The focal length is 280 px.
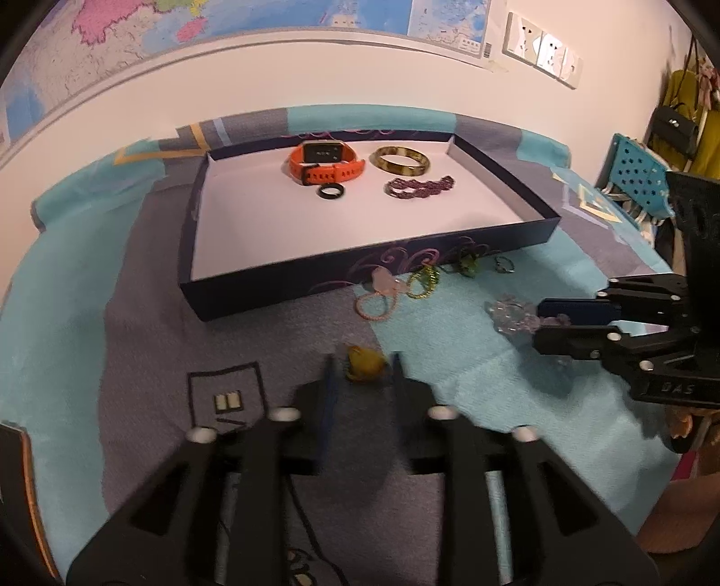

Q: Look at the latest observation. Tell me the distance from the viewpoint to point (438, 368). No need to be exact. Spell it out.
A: Fourteen centimetres
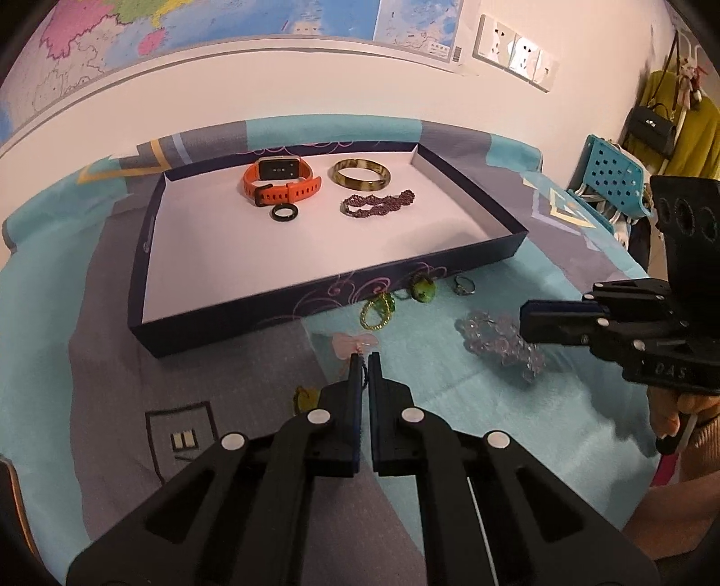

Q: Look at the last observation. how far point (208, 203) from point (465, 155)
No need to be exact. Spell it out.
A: Forty-two centimetres
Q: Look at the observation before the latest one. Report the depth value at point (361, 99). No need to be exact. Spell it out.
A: Thirty-one centimetres
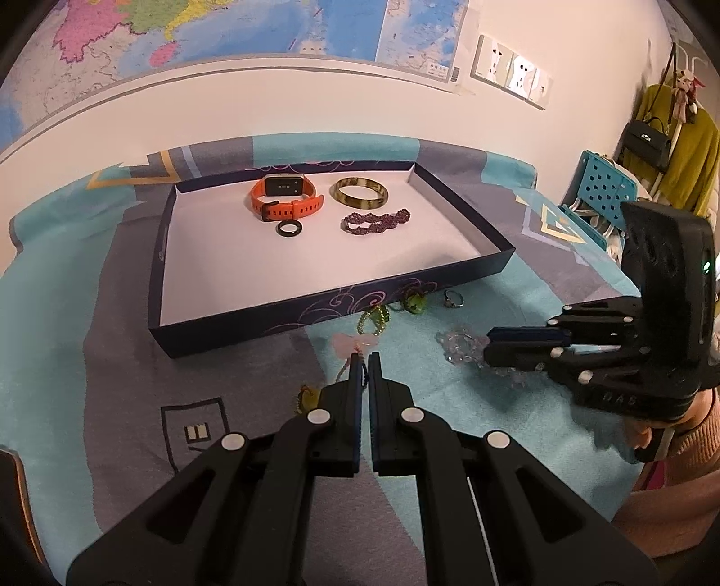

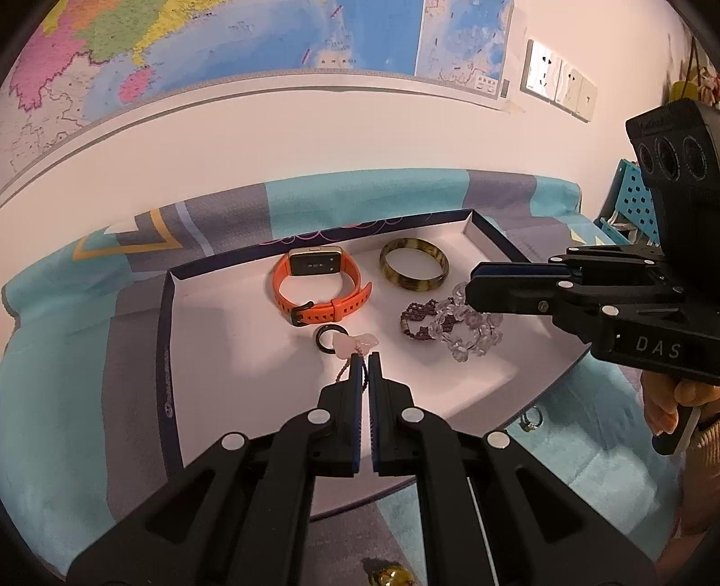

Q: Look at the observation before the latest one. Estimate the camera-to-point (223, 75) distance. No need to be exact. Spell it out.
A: Twenty-two centimetres
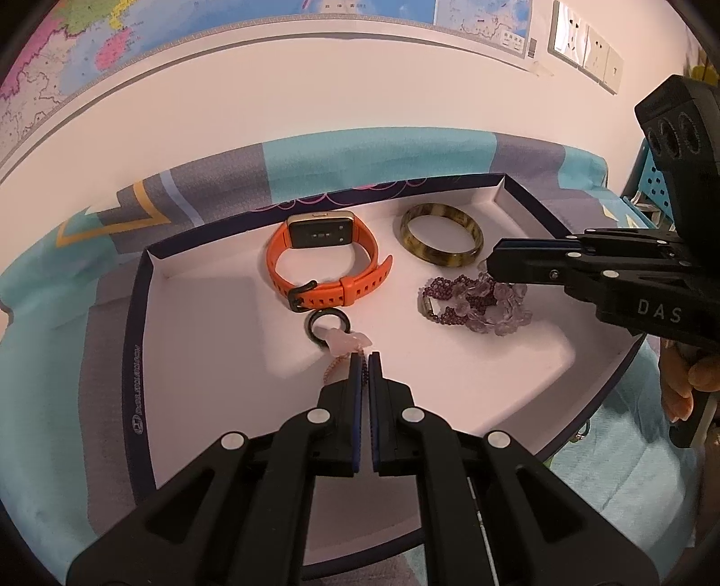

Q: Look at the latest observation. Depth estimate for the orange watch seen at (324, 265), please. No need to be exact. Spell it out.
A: Seventeen centimetres
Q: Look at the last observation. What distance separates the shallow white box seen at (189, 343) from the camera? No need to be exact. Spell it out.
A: Thirteen centimetres
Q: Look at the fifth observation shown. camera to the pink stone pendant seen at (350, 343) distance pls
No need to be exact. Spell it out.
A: Thirteen centimetres
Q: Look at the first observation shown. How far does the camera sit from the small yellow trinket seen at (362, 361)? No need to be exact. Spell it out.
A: Thirteen centimetres
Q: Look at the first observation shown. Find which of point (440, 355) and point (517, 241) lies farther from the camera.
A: Point (517, 241)
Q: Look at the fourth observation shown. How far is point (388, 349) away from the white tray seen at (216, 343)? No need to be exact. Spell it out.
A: Twelve centimetres
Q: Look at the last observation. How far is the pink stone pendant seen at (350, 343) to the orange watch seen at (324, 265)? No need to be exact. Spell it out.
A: Six centimetres
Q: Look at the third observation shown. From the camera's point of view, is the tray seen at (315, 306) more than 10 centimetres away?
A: Yes
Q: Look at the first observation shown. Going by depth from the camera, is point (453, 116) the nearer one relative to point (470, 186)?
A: No
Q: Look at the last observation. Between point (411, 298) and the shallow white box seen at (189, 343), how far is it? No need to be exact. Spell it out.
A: Thirteen centimetres
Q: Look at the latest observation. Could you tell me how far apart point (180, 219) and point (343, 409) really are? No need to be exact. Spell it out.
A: Twenty-two centimetres
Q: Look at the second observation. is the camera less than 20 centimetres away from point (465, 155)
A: No
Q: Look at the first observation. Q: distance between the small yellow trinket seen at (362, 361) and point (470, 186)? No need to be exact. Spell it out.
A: Twenty-four centimetres
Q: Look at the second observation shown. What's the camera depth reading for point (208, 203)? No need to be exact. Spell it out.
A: Twenty-one centimetres
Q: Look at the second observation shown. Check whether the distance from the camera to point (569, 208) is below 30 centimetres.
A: No
